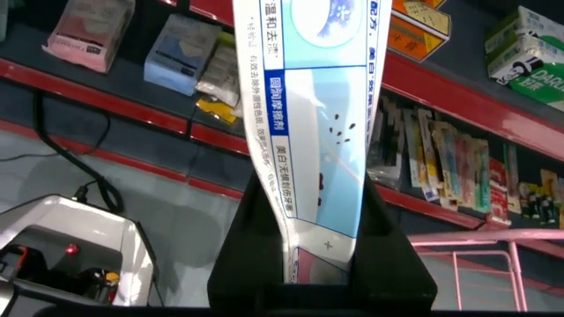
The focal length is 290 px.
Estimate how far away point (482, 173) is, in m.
0.865
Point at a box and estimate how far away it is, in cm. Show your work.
Location: (181, 51)
Edges: (156, 42), (205, 63)
Apparent span = √((205 - 156)² + (63 - 42)²) = 53 px
True span ≈ 12.2 cm
Depth = focal length · true span / apparent span = 290 · 12.2 / 53 = 66.8 cm
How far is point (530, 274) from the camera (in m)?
1.304
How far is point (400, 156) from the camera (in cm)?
79.2
